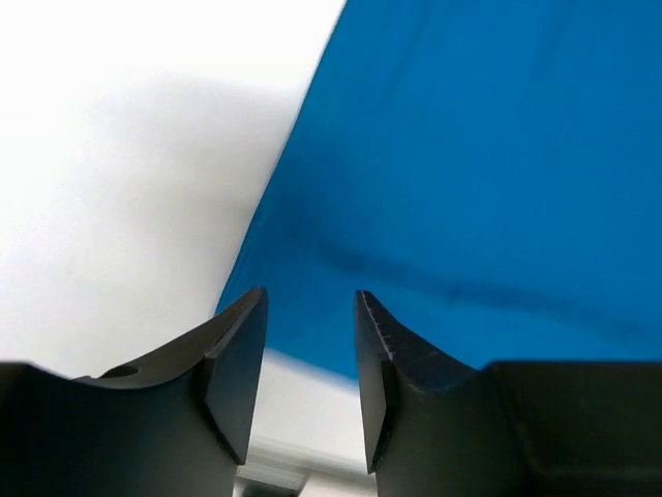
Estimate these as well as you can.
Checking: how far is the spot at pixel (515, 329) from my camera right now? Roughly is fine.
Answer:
Roughly 12 in
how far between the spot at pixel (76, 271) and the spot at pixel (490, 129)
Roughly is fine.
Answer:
Roughly 11 in
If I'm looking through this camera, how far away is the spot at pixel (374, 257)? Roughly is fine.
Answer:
Roughly 11 in
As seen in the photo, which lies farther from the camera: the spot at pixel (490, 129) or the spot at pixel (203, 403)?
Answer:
The spot at pixel (490, 129)
